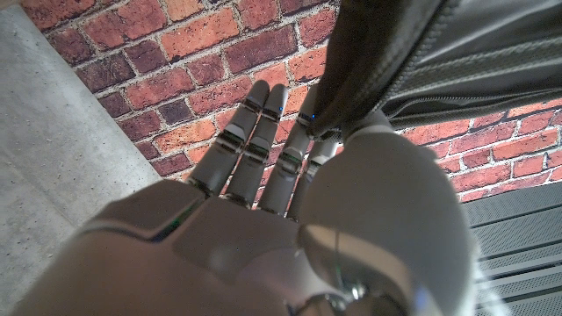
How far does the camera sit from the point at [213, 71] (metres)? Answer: 0.515 m
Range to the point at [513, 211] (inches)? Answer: 43.6 in
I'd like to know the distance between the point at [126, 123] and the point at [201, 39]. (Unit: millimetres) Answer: 329 mm
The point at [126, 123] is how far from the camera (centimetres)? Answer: 57.6 cm
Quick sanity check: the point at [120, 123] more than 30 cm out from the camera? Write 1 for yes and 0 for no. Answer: 1
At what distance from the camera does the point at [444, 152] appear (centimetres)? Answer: 61.7 cm
